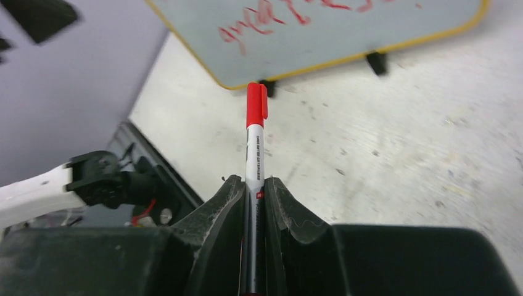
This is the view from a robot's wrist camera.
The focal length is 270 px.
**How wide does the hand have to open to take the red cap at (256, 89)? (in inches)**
Width-wise, the red cap at (256, 89) comes in at 0.6 inches.

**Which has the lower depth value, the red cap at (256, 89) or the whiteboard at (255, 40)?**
In the comparison between the red cap at (256, 89) and the whiteboard at (255, 40), the closer to the camera is the red cap.

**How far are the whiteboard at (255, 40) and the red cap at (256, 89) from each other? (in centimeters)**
The direct distance between the whiteboard at (255, 40) and the red cap at (256, 89) works out to 18.8 centimeters.

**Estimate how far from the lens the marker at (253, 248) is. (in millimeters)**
Along the camera's viewing axis, the marker at (253, 248) is 104 millimeters out.

